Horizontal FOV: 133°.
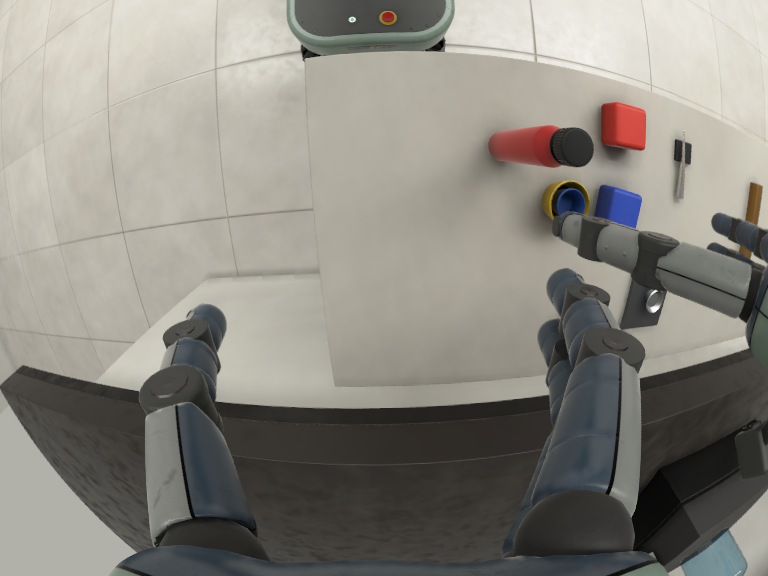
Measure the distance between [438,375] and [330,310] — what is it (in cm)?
16.5

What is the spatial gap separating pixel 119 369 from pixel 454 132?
94.3cm

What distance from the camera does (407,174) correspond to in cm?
32.3

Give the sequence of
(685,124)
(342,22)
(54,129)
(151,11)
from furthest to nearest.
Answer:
(54,129) → (151,11) → (342,22) → (685,124)

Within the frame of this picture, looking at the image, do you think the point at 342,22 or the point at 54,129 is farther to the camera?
the point at 54,129

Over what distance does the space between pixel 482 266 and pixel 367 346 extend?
6.62 inches

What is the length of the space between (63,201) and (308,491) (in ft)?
6.25

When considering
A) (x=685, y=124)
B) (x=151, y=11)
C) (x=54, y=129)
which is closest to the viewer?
(x=685, y=124)

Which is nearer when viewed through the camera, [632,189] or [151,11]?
[632,189]

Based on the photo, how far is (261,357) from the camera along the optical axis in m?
0.75

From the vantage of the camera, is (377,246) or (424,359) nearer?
(377,246)

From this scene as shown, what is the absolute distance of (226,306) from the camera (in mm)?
1022

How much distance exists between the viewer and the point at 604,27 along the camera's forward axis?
2.741ft

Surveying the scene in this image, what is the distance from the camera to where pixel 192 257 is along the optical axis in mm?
1248

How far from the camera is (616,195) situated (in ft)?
0.95

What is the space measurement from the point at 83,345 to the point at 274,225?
163.0 cm

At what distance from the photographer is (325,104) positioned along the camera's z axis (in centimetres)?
29.4

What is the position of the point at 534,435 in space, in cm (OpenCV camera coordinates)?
(17.3, 16.9, 32.7)

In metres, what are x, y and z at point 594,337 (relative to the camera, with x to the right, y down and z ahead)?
(0.053, 0.012, 0.071)

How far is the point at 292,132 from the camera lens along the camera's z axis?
3.484ft

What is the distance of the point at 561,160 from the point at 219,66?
1.30 m

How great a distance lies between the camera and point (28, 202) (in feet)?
3.59

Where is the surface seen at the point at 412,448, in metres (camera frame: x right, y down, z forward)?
(0.031, 0.174, 0.329)
